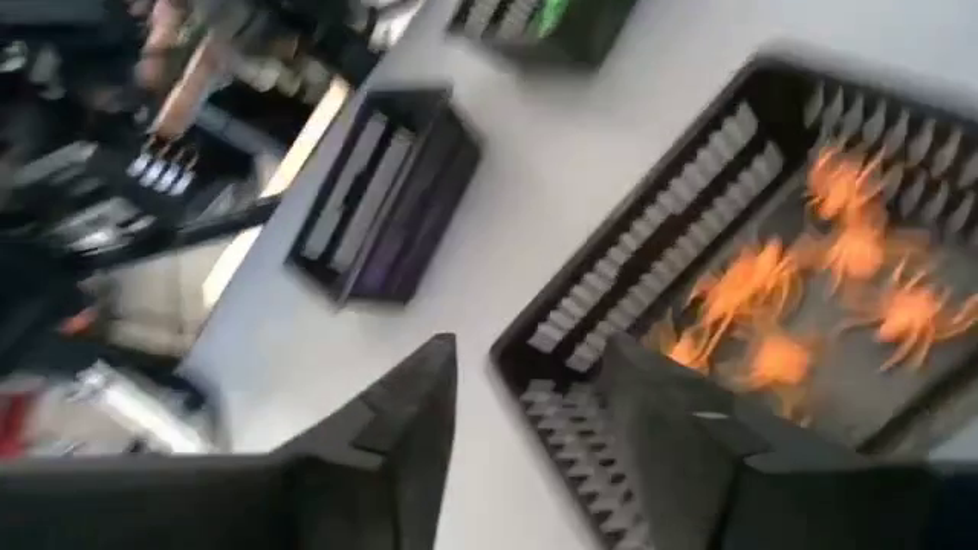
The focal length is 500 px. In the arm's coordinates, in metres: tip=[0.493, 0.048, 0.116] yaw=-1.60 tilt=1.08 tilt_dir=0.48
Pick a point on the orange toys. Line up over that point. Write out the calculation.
Orange toys: pixel (751, 286)
Spot straight below the gripper: (724, 435)
Error right in the image ≈ 0.024 m
Error up in the image ≈ 0.051 m
Image right, in the arm's axes = (cos(yaw), sin(yaw)) = (cos(-1.60), sin(-1.60)) = (-0.029, -1.000)
Image up, in the arm's axes = (-sin(yaw), cos(yaw)) = (1.000, -0.029)
Move = error right × image right + error up × image up = 0.024 × (-0.029, -1.000) + 0.051 × (1.000, -0.029) = (0.050, -0.025) m
Target = tip + move = (0.493, 0.048) + (0.050, -0.025) = (0.543, 0.023) m
Distance to move = √(0.050² + (-0.025)²) = 0.056 m
Lined up before the move (within 0.02 m)? 0.056 ≥ 0.02, so no
